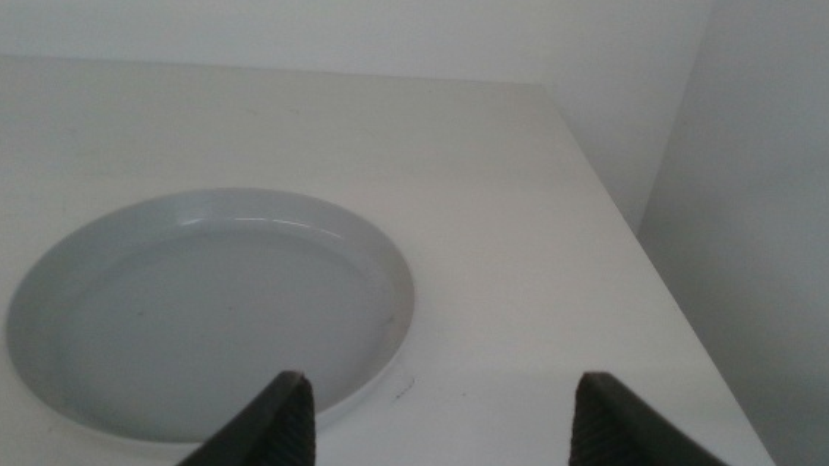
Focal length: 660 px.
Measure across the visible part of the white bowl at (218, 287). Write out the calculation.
Actual span ≈ 18.4 cm
Opposite edges: (7, 341), (412, 287)
Span in the image = √((412 - 7)² + (341 - 287)²) = 409 px
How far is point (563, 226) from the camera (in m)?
0.429
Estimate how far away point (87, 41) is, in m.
0.591
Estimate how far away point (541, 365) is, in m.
0.323
